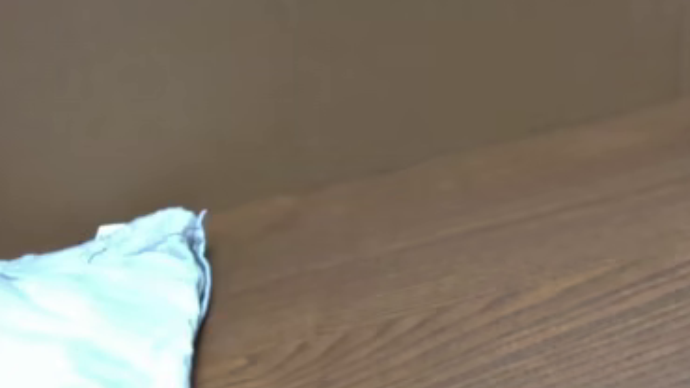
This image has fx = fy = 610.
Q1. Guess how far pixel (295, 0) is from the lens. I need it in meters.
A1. About 0.545 m from the camera.

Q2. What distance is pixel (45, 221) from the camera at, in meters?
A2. Somewhere near 0.631 m.

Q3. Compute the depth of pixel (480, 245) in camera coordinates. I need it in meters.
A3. Close to 0.457 m.

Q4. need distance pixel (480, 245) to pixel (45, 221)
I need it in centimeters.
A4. approx 44.3 cm

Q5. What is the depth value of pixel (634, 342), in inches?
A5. Looks like 12.9 in.

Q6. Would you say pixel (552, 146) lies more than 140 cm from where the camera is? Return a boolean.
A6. false

